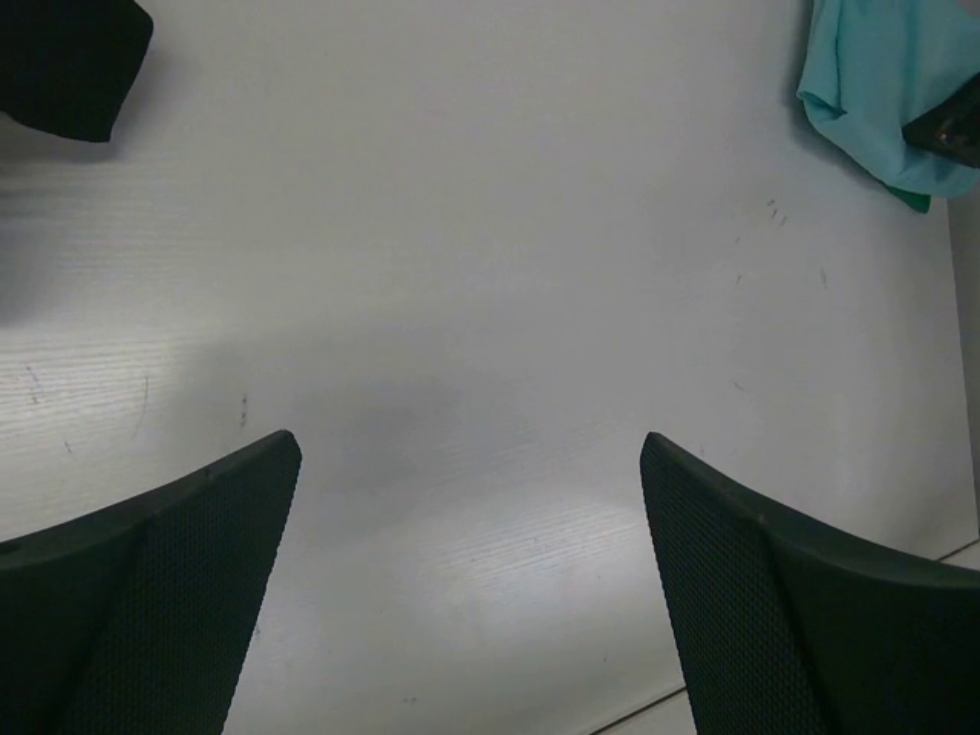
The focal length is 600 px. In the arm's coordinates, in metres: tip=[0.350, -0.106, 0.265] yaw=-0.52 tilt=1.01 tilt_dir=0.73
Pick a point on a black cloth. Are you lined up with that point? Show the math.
Black cloth: pixel (62, 62)
Spot straight below the gripper: (303, 416)
Gap right in the image ≈ -0.121 m
Gap up in the image ≈ 0.163 m
Image right, in the arm's axes = (cos(yaw), sin(yaw)) = (cos(-0.52), sin(-0.52)) = (0.868, -0.497)
Image up, in the arm's axes = (-sin(yaw), cos(yaw)) = (0.497, 0.868)
Move = gap right × image right + gap up × image up = -0.121 × (0.868, -0.497) + 0.163 × (0.497, 0.868) = (-0.024, 0.202) m
Goal = tip + move = (0.350, -0.106) + (-0.024, 0.202) = (0.326, 0.096) m
Distance to move = √((-0.024)² + 0.202²) = 0.203 m
Lined up (within 0.02 m)? 0.203 ≥ 0.02, so no
